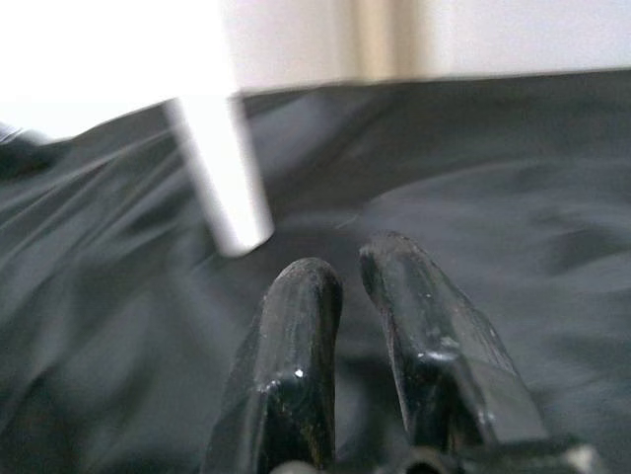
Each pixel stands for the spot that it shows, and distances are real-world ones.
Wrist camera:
Going straight from the spot at column 317, row 347 to the spot at column 55, row 352 covers 16.1 cm.
distance from the spot at column 426, row 258 to the spot at column 43, row 388 is roughly 16.5 cm
Between the spot at column 426, row 258 and the spot at column 43, row 388, the nearer to the camera turns out to be the spot at column 426, row 258.
